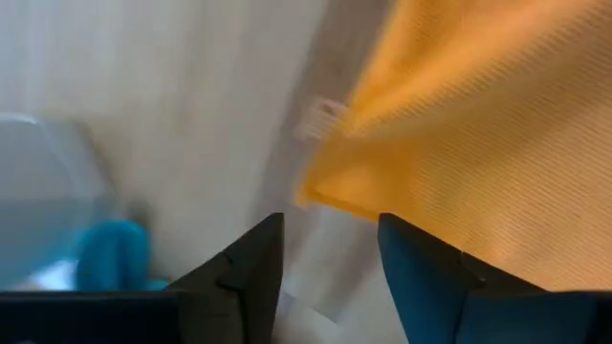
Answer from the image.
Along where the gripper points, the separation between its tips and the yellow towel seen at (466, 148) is 4.5 cm.
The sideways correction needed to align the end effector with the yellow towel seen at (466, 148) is 6.5 cm to the right.
